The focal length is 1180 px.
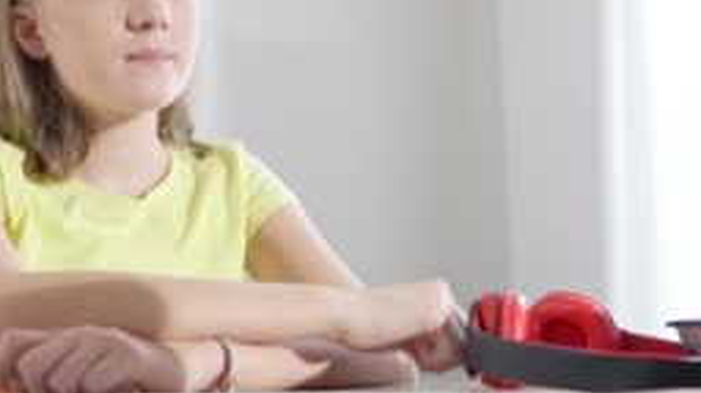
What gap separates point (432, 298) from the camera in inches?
33.8

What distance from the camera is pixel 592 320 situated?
773 millimetres

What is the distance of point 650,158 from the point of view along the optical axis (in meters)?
2.51

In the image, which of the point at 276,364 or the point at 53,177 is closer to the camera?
the point at 276,364

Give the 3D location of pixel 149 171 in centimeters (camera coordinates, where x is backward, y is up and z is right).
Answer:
(-121, 3, -21)

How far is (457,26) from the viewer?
3.09m

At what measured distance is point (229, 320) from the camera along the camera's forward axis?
2.45ft

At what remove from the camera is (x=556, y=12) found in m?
2.87

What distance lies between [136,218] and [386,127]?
72.9 inches

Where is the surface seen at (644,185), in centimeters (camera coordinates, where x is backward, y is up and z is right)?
(-251, 3, 60)

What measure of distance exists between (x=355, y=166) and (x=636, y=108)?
0.70 meters

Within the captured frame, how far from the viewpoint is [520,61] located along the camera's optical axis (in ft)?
9.87

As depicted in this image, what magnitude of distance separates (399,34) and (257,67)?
422 millimetres

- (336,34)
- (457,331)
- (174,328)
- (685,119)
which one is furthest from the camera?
(336,34)

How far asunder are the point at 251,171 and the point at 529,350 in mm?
735

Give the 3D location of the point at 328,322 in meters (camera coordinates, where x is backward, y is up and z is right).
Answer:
(-0.80, -0.08, -0.02)

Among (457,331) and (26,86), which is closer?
(457,331)

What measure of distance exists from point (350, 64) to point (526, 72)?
438mm

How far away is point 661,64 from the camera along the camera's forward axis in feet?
8.21

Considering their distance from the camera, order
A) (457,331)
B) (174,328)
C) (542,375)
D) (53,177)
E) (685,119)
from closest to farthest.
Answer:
(542,375) < (174,328) < (457,331) < (53,177) < (685,119)

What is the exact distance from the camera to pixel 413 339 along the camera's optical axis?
849 mm

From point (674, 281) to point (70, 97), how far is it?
5.26 ft

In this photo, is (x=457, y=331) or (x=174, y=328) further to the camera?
(x=457, y=331)
